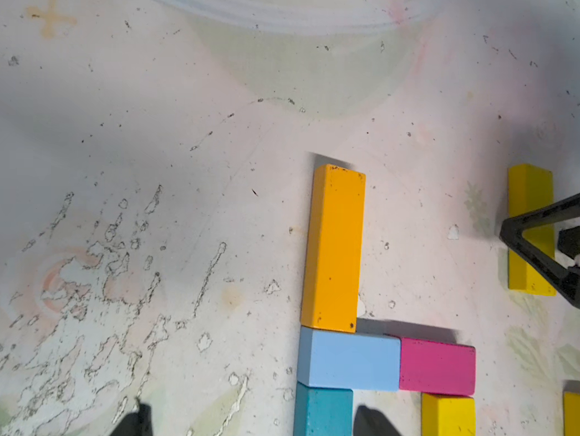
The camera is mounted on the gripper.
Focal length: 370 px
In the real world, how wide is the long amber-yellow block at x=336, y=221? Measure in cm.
~3.2 centimeters
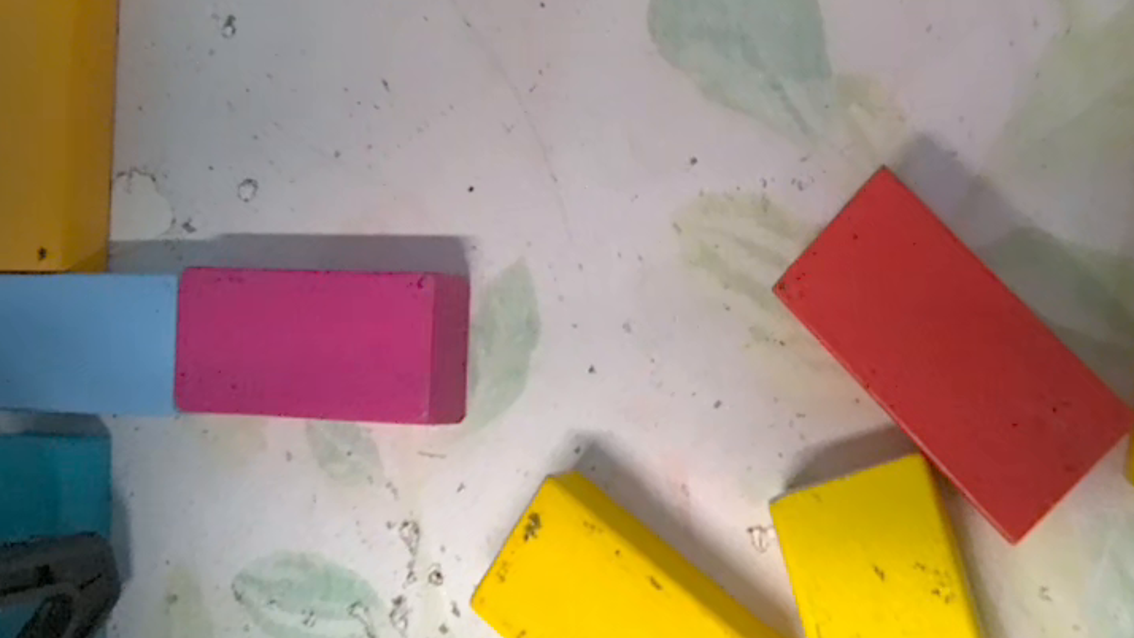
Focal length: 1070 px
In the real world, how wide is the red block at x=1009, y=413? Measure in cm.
~2.9 centimeters
